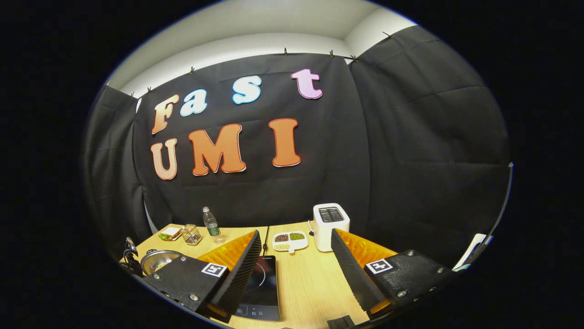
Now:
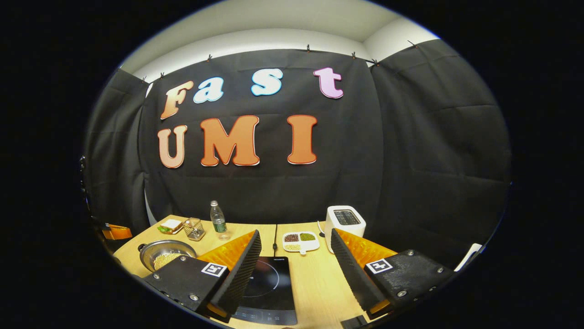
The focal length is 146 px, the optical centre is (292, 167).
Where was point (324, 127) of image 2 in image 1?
[305, 128]
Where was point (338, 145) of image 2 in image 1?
[321, 145]
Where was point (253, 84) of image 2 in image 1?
[234, 93]
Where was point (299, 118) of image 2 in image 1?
[280, 122]
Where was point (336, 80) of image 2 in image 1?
[314, 81]
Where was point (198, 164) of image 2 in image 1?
[190, 174]
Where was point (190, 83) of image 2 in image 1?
[176, 97]
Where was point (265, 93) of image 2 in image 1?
[246, 101]
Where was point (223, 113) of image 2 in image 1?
[209, 124]
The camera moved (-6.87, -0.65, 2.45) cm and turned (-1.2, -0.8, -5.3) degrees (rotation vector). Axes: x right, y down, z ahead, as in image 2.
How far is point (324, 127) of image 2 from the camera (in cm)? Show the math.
In image 1: (305, 128)
Lens distortion: too large to triangulate
Depth by eye ~ 77.6 cm
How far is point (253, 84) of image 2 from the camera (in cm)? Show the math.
In image 1: (234, 93)
Lens distortion: too large to triangulate
Depth by eye ~ 72.4 cm
